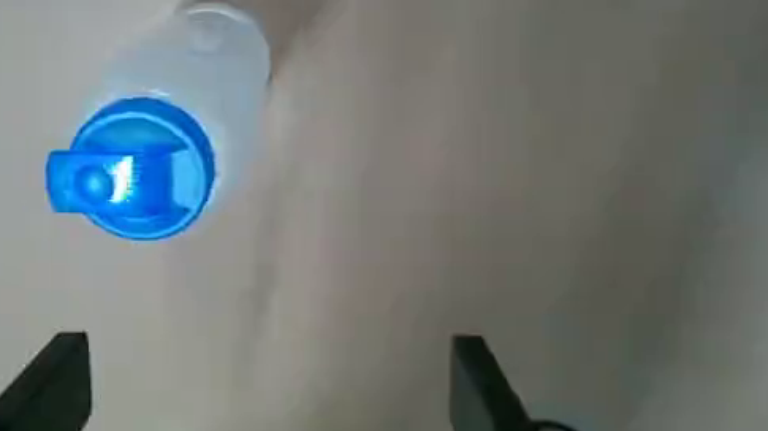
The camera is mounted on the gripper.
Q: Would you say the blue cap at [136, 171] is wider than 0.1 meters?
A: Nope.
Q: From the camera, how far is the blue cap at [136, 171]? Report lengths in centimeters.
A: Looks like 25.5 centimeters.
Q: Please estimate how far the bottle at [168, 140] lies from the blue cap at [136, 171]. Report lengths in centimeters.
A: roughly 1.8 centimeters
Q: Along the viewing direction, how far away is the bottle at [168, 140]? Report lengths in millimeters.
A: 258 millimeters.
